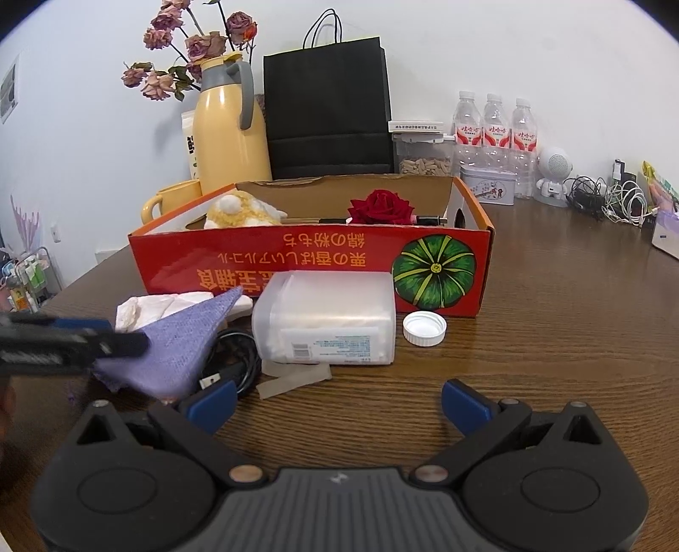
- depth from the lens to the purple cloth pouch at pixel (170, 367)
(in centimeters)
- 16.5 centimeters
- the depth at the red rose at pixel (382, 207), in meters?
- 0.254 meters
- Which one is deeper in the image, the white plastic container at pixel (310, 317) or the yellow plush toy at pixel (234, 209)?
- the yellow plush toy
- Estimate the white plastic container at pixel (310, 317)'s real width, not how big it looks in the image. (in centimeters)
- 8.3 centimeters
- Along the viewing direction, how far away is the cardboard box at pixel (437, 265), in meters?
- 0.207 meters
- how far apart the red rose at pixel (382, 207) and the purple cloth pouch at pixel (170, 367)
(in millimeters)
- 201 millimeters
